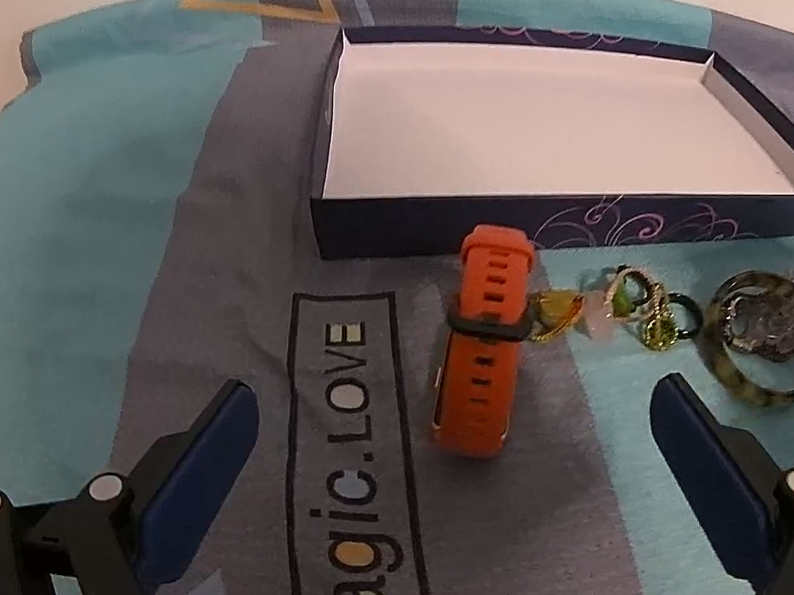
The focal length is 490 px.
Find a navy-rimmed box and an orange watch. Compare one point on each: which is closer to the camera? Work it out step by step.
Navy-rimmed box: at (353, 228), depth ≈ 18.5 cm
Orange watch: at (490, 321), depth ≈ 11.2 cm
Compare the depths: 11.2 < 18.5
Closer: orange watch
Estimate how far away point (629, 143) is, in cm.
27.6
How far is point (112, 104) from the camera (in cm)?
28.6
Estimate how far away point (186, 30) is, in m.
0.35
